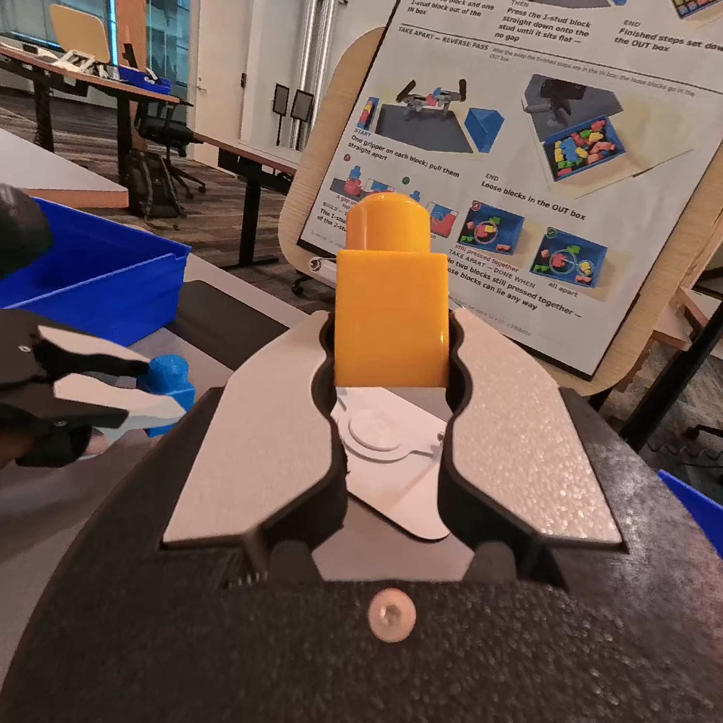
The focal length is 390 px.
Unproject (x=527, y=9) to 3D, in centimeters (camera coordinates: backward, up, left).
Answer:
(-28.3, 27.9, -13.2)

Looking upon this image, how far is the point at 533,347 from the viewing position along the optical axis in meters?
0.29

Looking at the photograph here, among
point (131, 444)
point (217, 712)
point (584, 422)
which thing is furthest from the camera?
point (131, 444)

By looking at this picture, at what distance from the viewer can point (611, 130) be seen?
261 mm

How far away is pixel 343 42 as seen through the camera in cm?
440.7

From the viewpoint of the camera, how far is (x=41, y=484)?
0.31 m

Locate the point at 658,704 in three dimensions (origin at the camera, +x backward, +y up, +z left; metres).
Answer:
(-0.042, -0.037, -0.032)

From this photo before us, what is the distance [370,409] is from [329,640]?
415 millimetres

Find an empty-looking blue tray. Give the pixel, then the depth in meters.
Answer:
(97,283), 0.379 meters

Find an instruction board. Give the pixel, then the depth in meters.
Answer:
[556,86], 0.275 meters

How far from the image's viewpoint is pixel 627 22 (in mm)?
255

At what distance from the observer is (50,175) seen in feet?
2.43

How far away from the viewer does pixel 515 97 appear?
11.37 inches

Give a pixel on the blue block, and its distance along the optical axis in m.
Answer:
[173, 379], 0.306 m

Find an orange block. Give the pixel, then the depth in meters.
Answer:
(390,324), 0.106 meters

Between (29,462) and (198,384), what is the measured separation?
203 mm

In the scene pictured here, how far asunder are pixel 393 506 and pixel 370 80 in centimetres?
38.5

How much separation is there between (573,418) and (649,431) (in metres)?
1.53

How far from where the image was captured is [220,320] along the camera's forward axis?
22.38 inches

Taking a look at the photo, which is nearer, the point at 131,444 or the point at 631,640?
the point at 631,640
